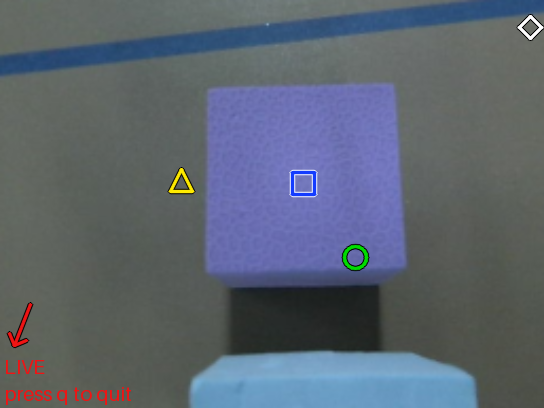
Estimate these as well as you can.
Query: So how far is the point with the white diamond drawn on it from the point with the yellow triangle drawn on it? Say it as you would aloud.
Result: Seventeen centimetres.
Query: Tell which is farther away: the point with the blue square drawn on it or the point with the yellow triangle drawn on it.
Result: The point with the yellow triangle drawn on it.
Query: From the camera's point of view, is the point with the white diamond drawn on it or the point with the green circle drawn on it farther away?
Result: The point with the white diamond drawn on it.
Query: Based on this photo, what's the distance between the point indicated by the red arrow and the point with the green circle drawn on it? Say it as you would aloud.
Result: Fifteen centimetres.
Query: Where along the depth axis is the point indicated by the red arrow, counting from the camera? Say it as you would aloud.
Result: Twenty-two centimetres.
